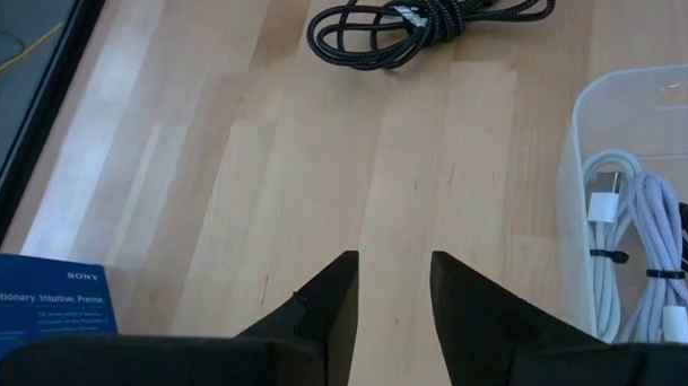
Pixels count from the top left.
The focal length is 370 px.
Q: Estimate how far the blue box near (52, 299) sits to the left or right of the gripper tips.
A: 24.2 cm left
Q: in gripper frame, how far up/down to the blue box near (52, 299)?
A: 10.3 cm down
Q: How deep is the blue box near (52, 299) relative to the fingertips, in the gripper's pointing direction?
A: ~13.5 cm
